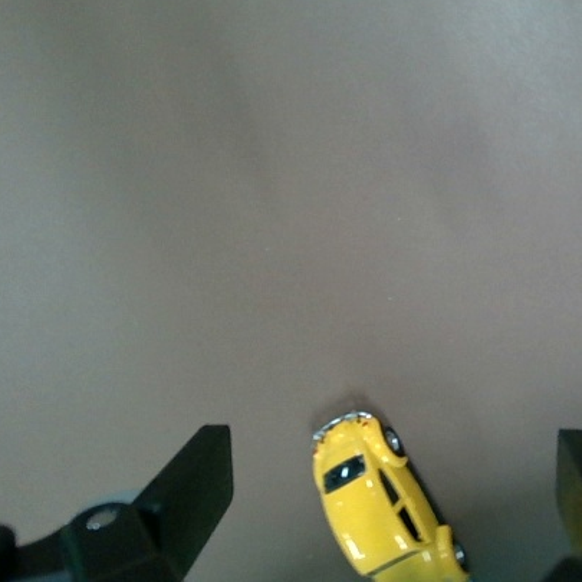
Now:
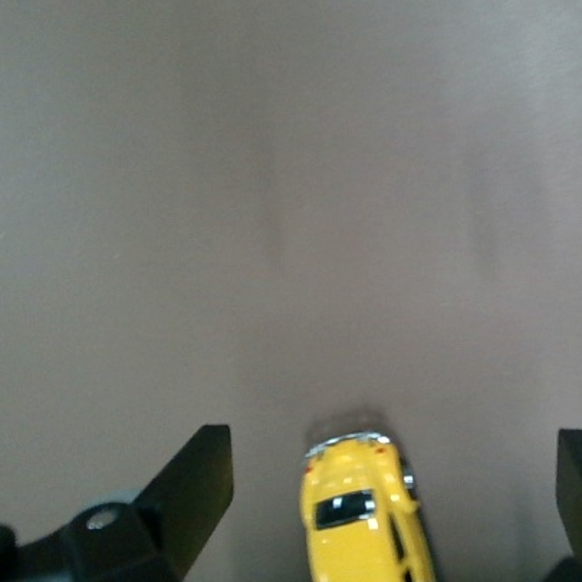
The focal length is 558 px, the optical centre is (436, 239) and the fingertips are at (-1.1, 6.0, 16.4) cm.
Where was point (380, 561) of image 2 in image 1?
[380, 507]
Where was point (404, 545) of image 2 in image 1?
[397, 491]
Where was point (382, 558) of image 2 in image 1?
[381, 504]
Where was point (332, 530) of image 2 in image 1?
[339, 491]
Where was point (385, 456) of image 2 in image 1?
[370, 427]
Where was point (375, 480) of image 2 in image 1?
[364, 447]
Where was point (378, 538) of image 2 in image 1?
[374, 490]
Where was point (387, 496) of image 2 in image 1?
[377, 457]
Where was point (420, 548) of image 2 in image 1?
[412, 491]
